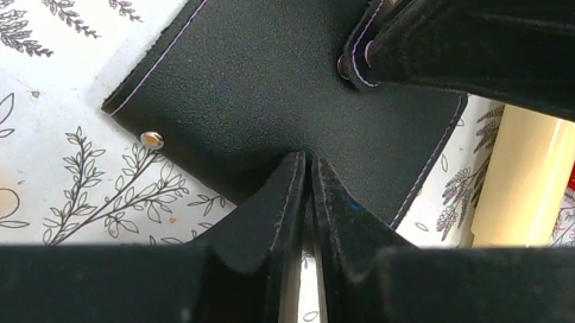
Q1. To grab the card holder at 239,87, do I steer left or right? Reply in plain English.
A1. Hmm, left.

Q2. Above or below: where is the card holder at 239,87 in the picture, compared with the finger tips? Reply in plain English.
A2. In the picture, the card holder at 239,87 is above the finger tips.

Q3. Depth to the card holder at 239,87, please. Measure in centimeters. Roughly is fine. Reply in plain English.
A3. I'd say 14 cm.

